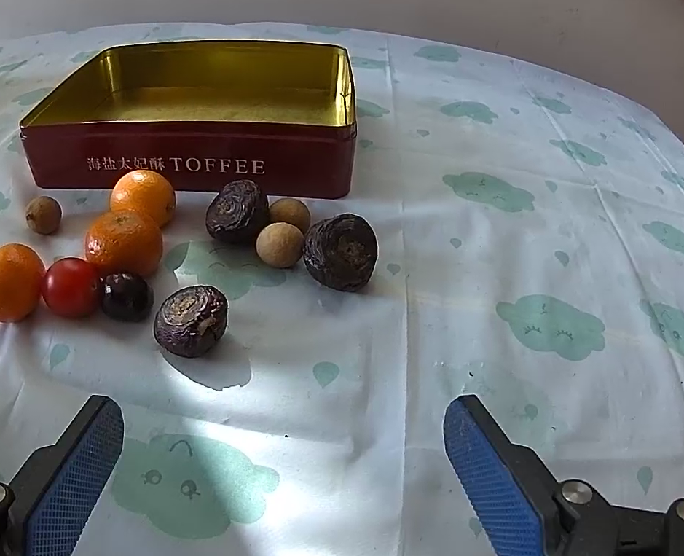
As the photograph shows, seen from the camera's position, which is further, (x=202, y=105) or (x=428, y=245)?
(x=202, y=105)

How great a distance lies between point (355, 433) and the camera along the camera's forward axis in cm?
18.0

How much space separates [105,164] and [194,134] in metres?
0.07

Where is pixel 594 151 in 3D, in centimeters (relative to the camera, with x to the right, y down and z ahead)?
(27.2, -13.2, 41.0)

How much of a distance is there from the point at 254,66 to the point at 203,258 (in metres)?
0.24

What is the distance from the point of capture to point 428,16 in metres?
0.65

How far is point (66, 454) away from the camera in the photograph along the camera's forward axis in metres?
0.08

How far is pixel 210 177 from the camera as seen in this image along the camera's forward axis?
27.5cm

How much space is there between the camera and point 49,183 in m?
0.27

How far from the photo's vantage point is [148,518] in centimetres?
14.1

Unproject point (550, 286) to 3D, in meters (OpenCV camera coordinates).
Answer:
(0.130, 0.005, 0.257)

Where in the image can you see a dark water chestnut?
(191, 320)

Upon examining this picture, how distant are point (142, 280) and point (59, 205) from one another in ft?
0.34

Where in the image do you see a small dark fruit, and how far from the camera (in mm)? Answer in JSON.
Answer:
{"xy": [125, 295], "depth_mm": 194}

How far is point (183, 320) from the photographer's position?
0.603ft

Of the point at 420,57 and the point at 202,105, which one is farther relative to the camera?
the point at 420,57

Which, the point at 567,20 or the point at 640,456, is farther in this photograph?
the point at 567,20

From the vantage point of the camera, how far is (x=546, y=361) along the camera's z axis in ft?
0.71

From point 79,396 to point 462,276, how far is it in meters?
0.21
